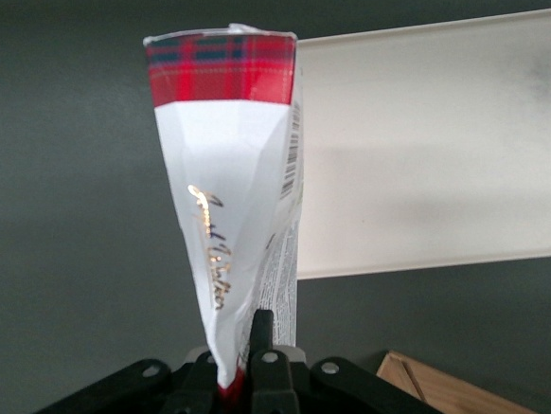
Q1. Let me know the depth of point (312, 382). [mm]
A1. 107 mm

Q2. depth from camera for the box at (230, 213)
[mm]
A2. 97 mm

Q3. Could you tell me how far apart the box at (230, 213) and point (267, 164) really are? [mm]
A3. 16 mm

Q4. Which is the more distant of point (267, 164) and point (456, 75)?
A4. point (456, 75)

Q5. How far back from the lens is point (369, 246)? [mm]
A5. 431 mm

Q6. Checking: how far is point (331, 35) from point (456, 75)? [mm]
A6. 141 mm

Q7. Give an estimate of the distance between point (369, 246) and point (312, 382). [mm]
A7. 339 mm

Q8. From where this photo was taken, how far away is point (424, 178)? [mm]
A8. 414 mm

